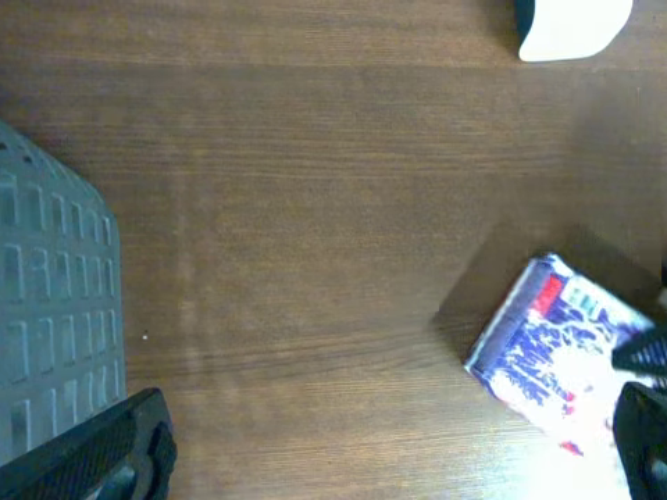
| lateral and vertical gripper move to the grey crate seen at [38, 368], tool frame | 7.2 inches to the left, then 3.3 inches down |
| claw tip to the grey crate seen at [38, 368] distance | 9.0 inches |
